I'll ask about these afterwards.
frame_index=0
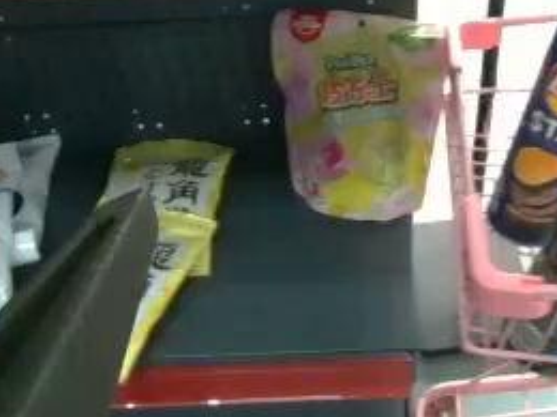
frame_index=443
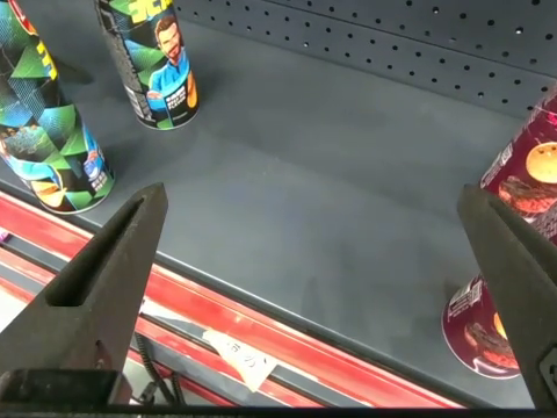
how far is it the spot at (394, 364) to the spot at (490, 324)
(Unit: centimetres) 8.1 cm
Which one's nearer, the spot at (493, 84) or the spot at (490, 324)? Closer: the spot at (490, 324)
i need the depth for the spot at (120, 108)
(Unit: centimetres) Roughly 39.6 cm.
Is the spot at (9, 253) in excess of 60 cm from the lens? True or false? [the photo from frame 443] true
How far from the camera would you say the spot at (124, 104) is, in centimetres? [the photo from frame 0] 80.2 cm, roughly.
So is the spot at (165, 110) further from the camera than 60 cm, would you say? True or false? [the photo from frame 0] true
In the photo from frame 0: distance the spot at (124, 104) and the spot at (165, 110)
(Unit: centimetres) Around 4.4 cm.
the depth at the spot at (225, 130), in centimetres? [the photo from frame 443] That's 37.7 cm.
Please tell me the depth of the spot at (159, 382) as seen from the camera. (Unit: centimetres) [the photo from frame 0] Somewhere near 65.1 cm.
